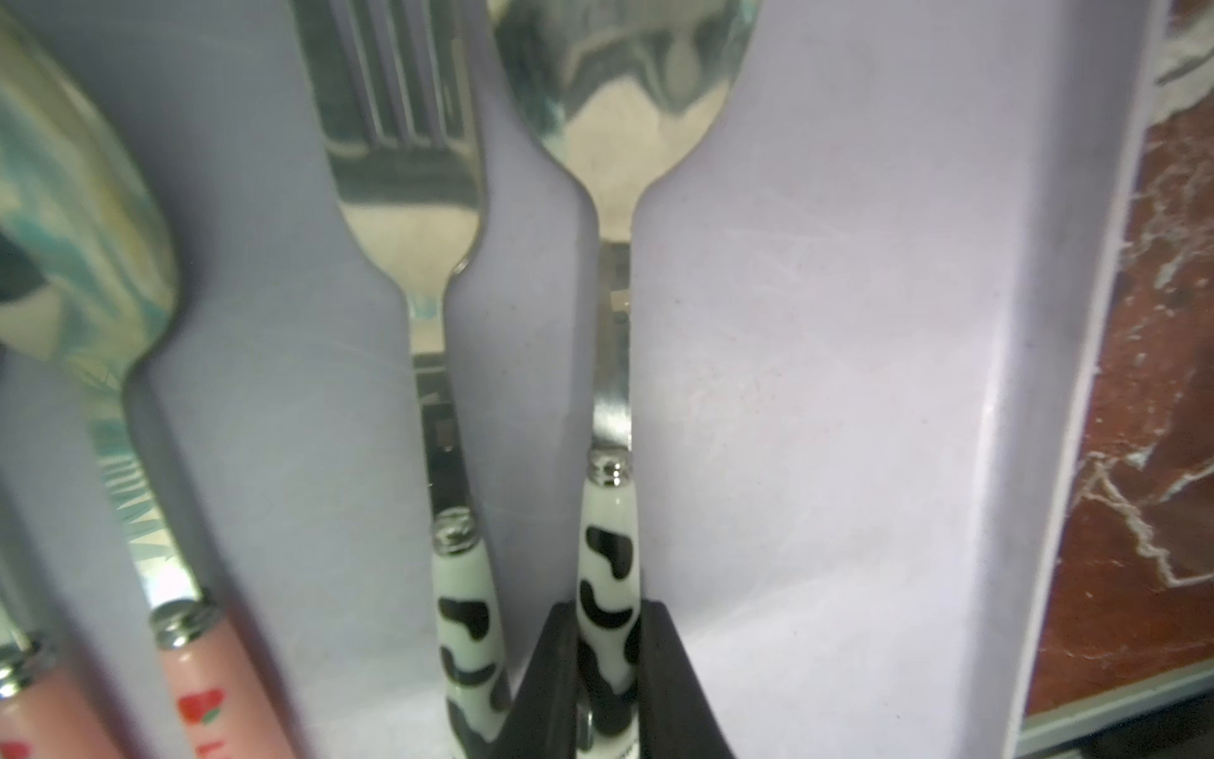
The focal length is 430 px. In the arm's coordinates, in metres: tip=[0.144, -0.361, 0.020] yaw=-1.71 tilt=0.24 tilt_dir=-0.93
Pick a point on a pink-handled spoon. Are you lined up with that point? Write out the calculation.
Pink-handled spoon: pixel (103, 296)
Going straight down, the gripper lands at: (606, 617)
Offset right in the image ≈ -0.076 m
Offset up in the image ≈ 0.069 m
Image right, in the arm's axes = (cos(yaw), sin(yaw)) = (cos(-1.71), sin(-1.71)) = (-0.139, -0.990)
Image up, in the arm's axes = (-sin(yaw), cos(yaw)) = (0.990, -0.139)
Move = offset right · image right + offset up · image up = -0.076 · (-0.139, -0.990) + 0.069 · (0.990, -0.139) = (0.079, 0.066) m
Target = tip + move = (0.144, -0.361) + (0.079, 0.066) = (0.223, -0.295) m
Length of the move = √(0.079² + 0.066²) = 0.103 m
Lined up (within 0.02 m)? 0.103 ≥ 0.02, so no
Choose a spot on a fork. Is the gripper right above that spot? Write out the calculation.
Fork: pixel (406, 169)
Going straight down, the gripper lands at: (606, 617)
Offset right in the image ≈ -0.031 m
Offset up in the image ≈ 0.086 m
Image right, in the arm's axes = (cos(yaw), sin(yaw)) = (cos(-1.71), sin(-1.71)) = (-0.139, -0.990)
Image up, in the arm's axes = (-sin(yaw), cos(yaw)) = (0.990, -0.139)
Move = offset right · image right + offset up · image up = -0.031 · (-0.139, -0.990) + 0.086 · (0.990, -0.139) = (0.089, 0.019) m
Target = tip + move = (0.144, -0.361) + (0.089, 0.019) = (0.233, -0.342) m
Length of the move = √(0.089² + 0.019²) = 0.091 m
Lined up (within 0.02 m)? 0.091 ≥ 0.02, so no
